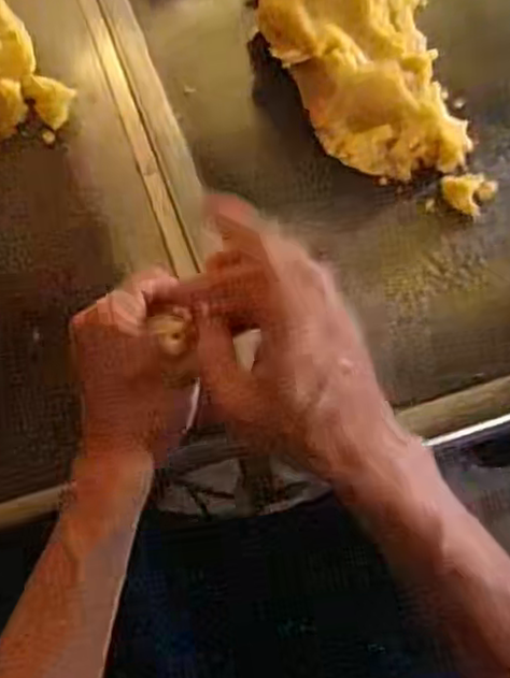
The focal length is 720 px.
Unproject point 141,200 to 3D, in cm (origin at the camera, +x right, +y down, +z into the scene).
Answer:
(-8.0, -9.8, 50.1)

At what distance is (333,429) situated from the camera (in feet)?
1.164

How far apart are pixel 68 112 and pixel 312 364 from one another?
297mm

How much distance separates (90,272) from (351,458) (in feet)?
0.736

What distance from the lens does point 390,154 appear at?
0.498m

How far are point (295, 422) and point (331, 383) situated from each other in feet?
0.085

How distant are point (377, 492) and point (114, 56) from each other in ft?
1.228

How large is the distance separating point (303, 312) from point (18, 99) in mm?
294

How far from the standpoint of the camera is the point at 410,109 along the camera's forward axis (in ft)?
1.606

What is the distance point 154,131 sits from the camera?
515 mm

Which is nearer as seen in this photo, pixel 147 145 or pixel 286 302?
pixel 286 302

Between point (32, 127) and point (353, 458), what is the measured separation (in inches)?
13.32

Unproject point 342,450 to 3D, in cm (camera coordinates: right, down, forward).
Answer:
(4.2, 5.4, 35.7)

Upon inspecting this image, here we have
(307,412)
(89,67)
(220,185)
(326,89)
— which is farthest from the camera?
(220,185)

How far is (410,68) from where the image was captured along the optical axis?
0.493 meters

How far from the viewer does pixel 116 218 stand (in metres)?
0.499

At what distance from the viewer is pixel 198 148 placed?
625 mm

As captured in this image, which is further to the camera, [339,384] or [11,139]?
[11,139]

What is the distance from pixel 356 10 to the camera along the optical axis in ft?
1.592

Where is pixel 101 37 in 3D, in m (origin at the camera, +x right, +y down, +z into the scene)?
(-0.117, -0.232, 0.541)

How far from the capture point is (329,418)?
35.4 centimetres

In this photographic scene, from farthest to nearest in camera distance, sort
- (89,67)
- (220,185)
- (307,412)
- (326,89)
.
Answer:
(220,185) > (89,67) > (326,89) > (307,412)

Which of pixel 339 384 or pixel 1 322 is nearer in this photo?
pixel 339 384
